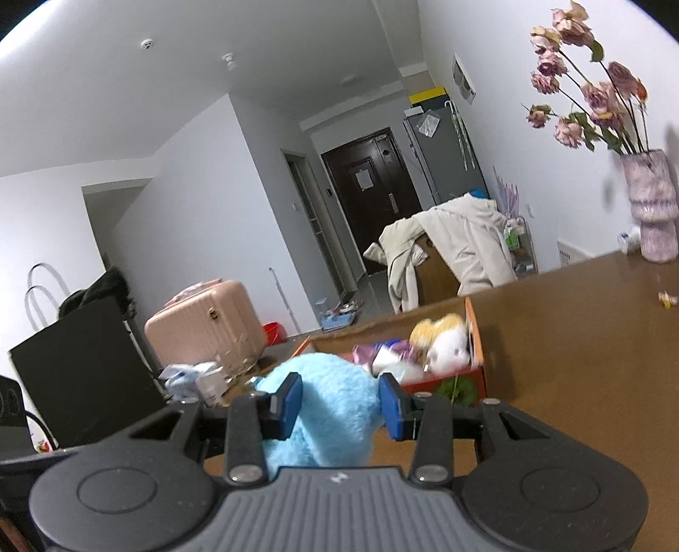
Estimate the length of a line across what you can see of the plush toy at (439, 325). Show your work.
Physical span ≈ 9.1 cm
Endpoints: (411, 342), (458, 315)
Apparent span = sqrt((458 - 411)^2 + (342 - 315)^2) = 54 px
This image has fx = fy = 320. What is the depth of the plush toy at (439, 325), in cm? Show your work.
Depth = focal length * physical span / apparent span = 320 * 9.1 / 54 = 53.9 cm
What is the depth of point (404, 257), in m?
1.222
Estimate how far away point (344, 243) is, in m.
4.582
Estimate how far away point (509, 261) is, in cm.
107.3
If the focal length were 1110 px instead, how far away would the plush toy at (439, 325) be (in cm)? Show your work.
Depth = focal length * physical span / apparent span = 1110 * 9.1 / 54 = 187.1 cm
